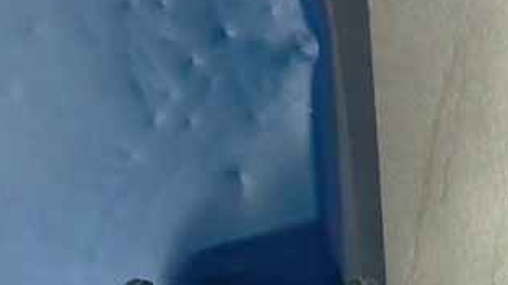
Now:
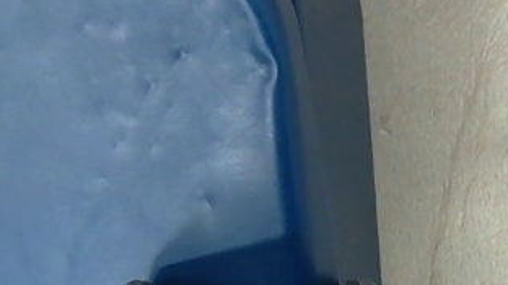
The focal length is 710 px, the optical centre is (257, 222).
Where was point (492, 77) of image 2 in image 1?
[469, 53]
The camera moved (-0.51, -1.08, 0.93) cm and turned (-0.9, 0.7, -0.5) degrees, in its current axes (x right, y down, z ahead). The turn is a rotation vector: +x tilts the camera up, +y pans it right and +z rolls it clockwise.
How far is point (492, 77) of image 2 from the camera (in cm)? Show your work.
Same point in image 1: (469, 53)
Lens distortion: small
Without the rotation = (469, 53) rotated by (0.9, -0.7, 0.5) degrees = (462, 44)
Parallax in y = 44 - 77 = -33 px
Pixels from centre = 44 - 222 = -178 px
Depth = (focal length * move down - pixels from centre * move ahead) / parallax = (710 * (-1.08) - (-178) * 0.93) / (-33) = (-766.8 - (-165.54)) / (-33) = -601.26 / (-33) = 18.2 cm
